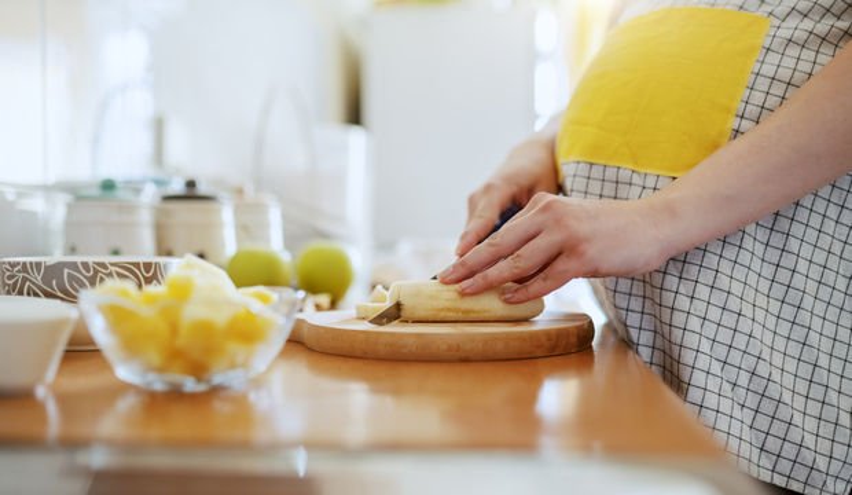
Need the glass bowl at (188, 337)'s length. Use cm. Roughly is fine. 13 centimetres
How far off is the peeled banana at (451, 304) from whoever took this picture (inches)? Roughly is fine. 44 inches
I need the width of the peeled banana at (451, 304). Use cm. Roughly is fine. 3 centimetres
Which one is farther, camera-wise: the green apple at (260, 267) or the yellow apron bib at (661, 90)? The green apple
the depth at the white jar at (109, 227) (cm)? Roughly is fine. 147 centimetres
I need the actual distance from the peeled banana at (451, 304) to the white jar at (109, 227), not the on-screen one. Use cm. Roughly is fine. 52 centimetres
